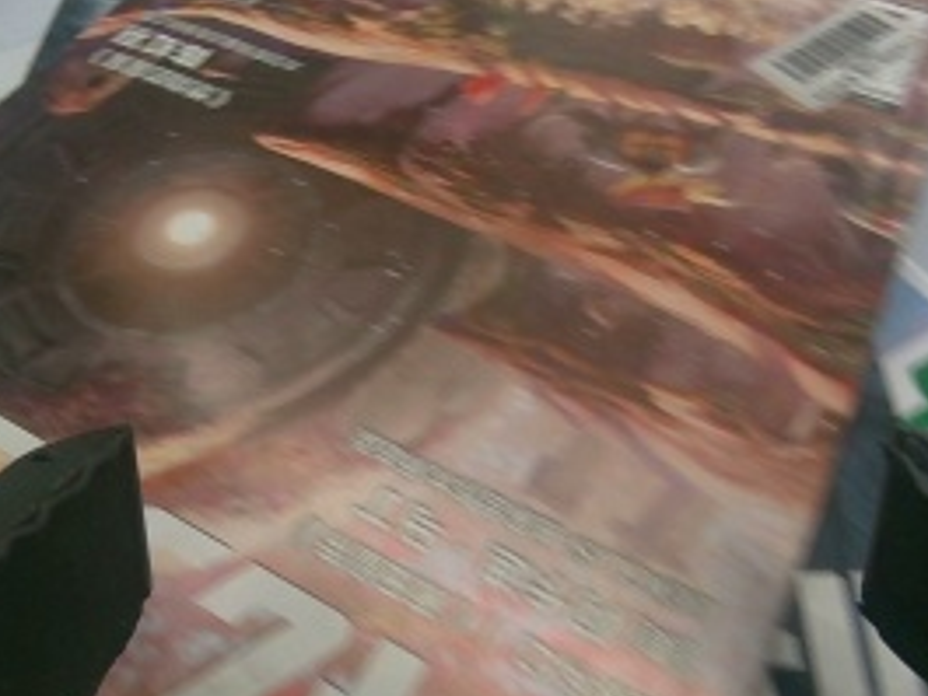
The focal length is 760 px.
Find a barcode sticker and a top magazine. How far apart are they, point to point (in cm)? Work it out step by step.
Barcode sticker: at (856, 54), depth ~ 16.8 cm
Top magazine: at (446, 243), depth ~ 14.4 cm
Offset in the image plane ~ 10.3 cm
Depth offset = 16.8 - 14.4 = 2.4 cm
Distance = sqrt(offset in the image plane**2 + depth offset**2) = sqrt(10.3**2 + 2.4**2) = 10.6 cm
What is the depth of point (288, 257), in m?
0.143
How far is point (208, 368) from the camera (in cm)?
13.1
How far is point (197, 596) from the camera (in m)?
0.111
